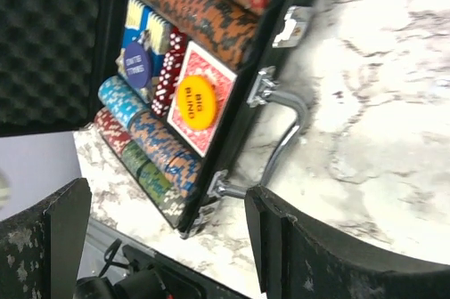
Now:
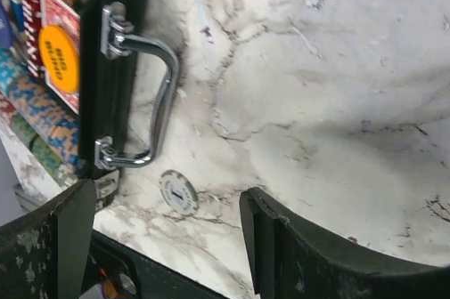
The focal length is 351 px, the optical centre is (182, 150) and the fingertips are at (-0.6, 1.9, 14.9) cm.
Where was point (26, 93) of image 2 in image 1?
[147, 127]
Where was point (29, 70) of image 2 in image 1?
[152, 108]
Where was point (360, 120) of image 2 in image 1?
out of view
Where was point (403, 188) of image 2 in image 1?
out of view
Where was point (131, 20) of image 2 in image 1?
[276, 79]
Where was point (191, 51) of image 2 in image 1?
[319, 107]
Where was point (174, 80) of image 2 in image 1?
[300, 129]
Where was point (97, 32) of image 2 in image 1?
[248, 86]
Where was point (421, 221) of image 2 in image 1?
out of view
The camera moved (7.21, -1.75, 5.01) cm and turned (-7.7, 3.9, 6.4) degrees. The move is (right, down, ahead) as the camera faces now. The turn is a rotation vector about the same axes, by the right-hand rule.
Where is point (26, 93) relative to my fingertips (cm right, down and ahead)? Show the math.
Match in image 1: (147, 127)
Lens distortion: small
Corrected for the turn = (147, 127) rotated by (7.7, -3.9, -6.4) degrees = (117, 84)
Parallax in x = 117 − 26 = 91 px
Pixels from centre = 117 − 182 = -65 px
Depth = (focal length × move right − pixels from centre × move ahead) / parallax = (351 × 7.21 − (-65) × 5.01) / 91 = (2530.71 − (-325.65)) / 91 = 2856.36 / 91 = 31.4 cm
Right of the camera = (x − centre x) × depth / focal length = (26 − 182) × 31.4 / 351 = -14.0 cm
Down from the camera = (y − centre y) × depth / focal length = (93 − 150) × 31.4 / 351 = -5.1 cm
From the fingertips = (right, down, depth) − fingertips = (-14.0, -5.1, 31.4) − (-0.6, 1.9, 14.9) = (-13.4, -7.0, 16.5) cm
Is that point where the fingertips would close? no
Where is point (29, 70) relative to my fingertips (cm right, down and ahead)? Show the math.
Match in image 1: (152, 108)
Lens distortion: small
Corrected for the turn = (152, 108) rotated by (7.7, -3.9, -6.4) degrees = (119, 64)
Parallax in x = 119 − 29 = 90 px
Pixels from centre = 119 − 182 = -63 px
Depth = (focal length × move right − pixels from centre × move ahead) / parallax = (351 × 7.21 − (-63) × 5.01) / 90 = (2530.71 − (-315.63)) / 90 = 2846.34 / 90 = 31.6 cm
Right of the camera ≈ -14.0 cm
Down from the camera ≈ -7.3 cm
From the fingertips = (right, down, depth) − fingertips = (-14.0, -7.3, 31.6) − (-0.6, 1.9, 14.9) = (-13.4, -9.2, 16.7) cm
Is that point where the fingertips would close? no
